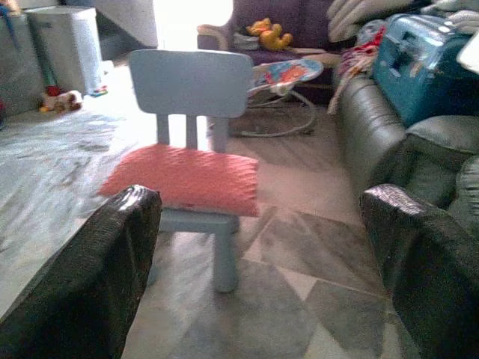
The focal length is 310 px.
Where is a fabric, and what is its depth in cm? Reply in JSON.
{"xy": [193, 179], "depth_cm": 80.1}
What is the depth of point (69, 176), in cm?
135.9
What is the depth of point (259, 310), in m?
0.88
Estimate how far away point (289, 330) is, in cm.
84.0
